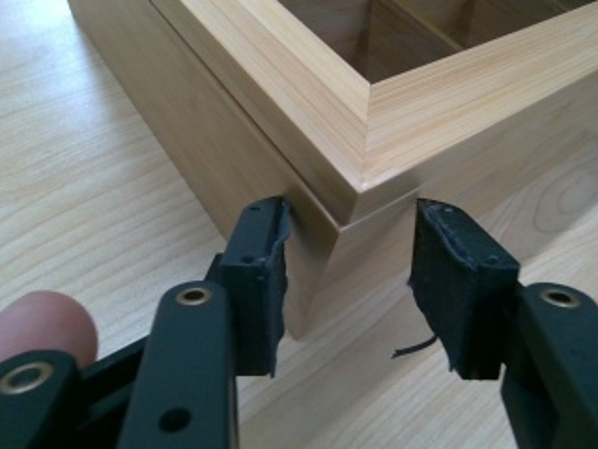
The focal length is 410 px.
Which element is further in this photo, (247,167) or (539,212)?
(539,212)

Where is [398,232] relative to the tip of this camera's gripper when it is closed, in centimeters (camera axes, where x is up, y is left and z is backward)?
(0.5, -1.6, -0.2)

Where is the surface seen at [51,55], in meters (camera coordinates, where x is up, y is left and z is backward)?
(0.090, 0.132, -0.219)

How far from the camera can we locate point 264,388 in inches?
5.52

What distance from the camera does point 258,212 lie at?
0.090m

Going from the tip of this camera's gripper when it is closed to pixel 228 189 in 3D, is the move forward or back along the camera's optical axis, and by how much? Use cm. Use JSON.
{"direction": "forward", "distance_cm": 2.5}

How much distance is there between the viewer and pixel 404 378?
0.148 metres

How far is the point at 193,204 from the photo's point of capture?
17.8 cm

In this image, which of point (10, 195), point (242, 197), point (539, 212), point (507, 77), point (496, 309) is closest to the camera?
point (496, 309)

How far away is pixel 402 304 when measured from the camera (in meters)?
0.165

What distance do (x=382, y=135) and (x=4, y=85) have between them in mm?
206

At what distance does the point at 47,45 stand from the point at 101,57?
31mm

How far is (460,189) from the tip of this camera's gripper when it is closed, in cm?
4.3

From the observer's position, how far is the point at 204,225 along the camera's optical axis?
0.566 ft

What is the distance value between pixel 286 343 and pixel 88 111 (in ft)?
0.486

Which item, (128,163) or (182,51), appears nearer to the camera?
(182,51)

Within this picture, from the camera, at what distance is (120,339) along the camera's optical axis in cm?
14.2

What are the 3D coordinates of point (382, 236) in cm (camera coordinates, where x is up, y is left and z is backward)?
(-0.3, -2.2, -10.7)

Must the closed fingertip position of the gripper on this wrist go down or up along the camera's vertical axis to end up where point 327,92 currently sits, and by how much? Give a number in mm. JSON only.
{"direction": "up", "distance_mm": 37}

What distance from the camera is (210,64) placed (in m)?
0.105

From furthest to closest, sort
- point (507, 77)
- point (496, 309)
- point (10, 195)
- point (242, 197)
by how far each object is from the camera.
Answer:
1. point (10, 195)
2. point (242, 197)
3. point (507, 77)
4. point (496, 309)

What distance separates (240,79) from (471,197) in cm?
9.6

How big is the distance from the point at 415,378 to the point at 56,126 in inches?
7.57

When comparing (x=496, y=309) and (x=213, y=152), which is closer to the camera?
(x=496, y=309)

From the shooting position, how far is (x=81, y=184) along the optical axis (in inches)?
6.91

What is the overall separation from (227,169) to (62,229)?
0.265 ft

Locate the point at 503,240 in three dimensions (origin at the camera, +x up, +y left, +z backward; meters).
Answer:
(-0.008, -0.098, -0.191)
